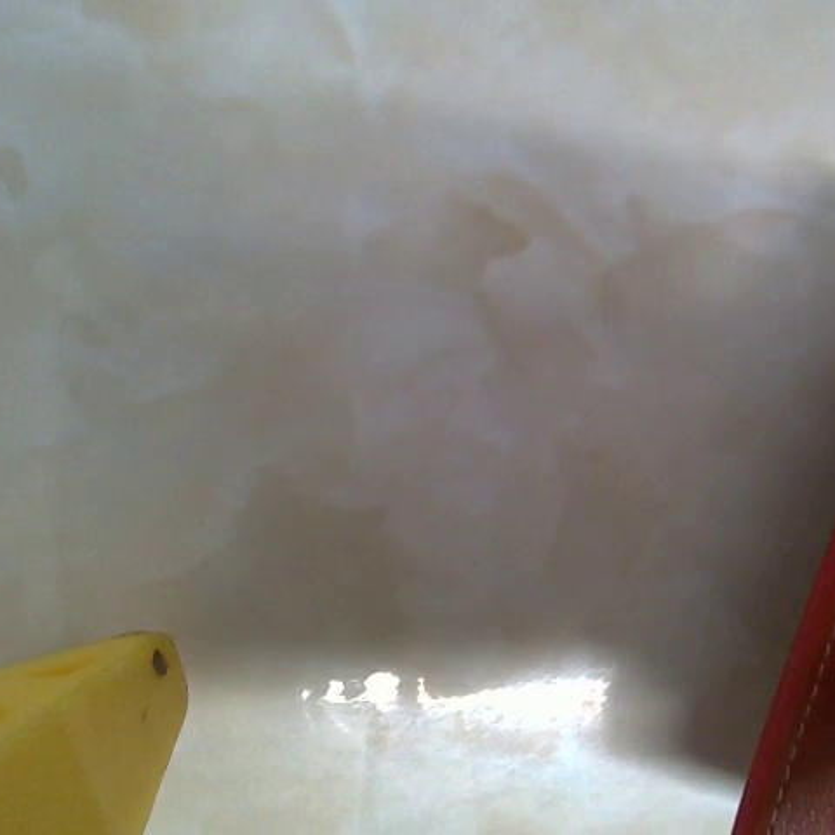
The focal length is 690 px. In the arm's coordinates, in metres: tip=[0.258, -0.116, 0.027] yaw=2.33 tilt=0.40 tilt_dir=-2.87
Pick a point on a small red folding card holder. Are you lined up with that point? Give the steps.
Small red folding card holder: pixel (809, 774)
Spot straight below the gripper: (503, 625)
Offset right in the picture ≈ 0.041 m
Offset up in the picture ≈ -0.015 m
Picture right, in the arm's axes = (cos(yaw), sin(yaw)) = (cos(2.33), sin(2.33)) = (-0.688, 0.725)
Picture up, in the arm's axes = (-sin(yaw), cos(yaw)) = (-0.725, -0.688)
Move = offset right × picture right + offset up × picture up = 0.041 × (-0.688, 0.725) + (-0.015) × (-0.725, -0.688) = (-0.017, 0.040) m
New position = tip + move = (0.258, -0.116) + (-0.017, 0.040) = (0.241, -0.076) m
Distance to move = √((-0.017)² + 0.040²) = 0.043 m
Lined up (within 0.02 m)? 0.043 ≥ 0.02, so no
